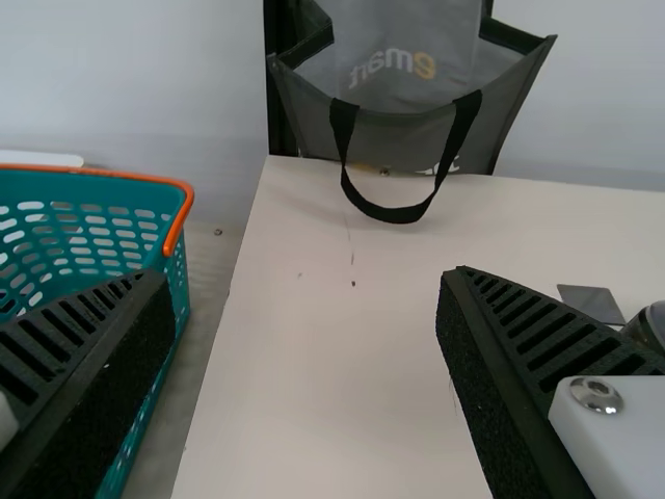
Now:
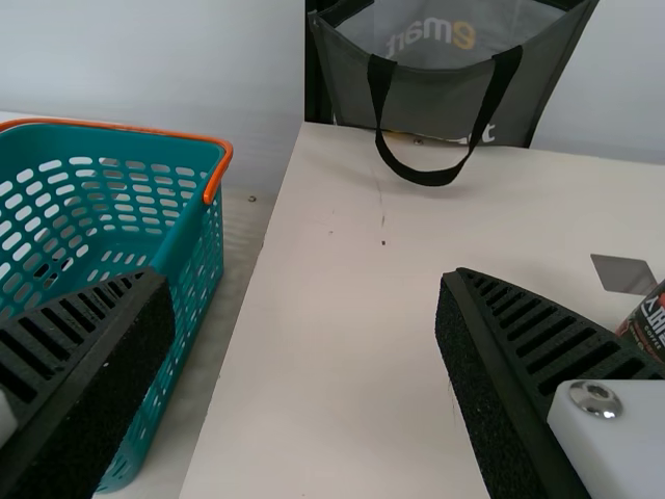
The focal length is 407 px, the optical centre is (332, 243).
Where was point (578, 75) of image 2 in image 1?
[534, 100]
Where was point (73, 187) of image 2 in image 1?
[23, 233]
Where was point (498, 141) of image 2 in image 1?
[462, 170]
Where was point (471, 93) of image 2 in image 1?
[434, 132]
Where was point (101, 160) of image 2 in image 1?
[53, 204]
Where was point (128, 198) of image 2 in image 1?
[85, 240]
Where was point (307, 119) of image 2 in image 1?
[271, 151]
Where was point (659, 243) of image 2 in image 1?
[618, 269]
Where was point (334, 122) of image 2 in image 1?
[299, 154]
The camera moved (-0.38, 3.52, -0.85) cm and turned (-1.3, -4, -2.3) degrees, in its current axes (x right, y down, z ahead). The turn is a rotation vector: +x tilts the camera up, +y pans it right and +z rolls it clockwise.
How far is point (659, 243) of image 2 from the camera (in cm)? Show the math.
Match in image 1: (618, 269)
Lens distortion: small
Corrected for the turn = (618, 269) rotated by (1.3, 4, 2.3) degrees = (661, 274)
Disparity in y = 274 − 243 = 31 px
Pixels from centre = 274 − 243 = 31 px
Depth = (focal length × move down − pixels from centre × move ahead) / disparity = (407 × 3.52 − 31 × (-0.85)) / 31 = (1432.64 − (-26.35)) / 31 = 1458.99 / 31 = 47.1 cm
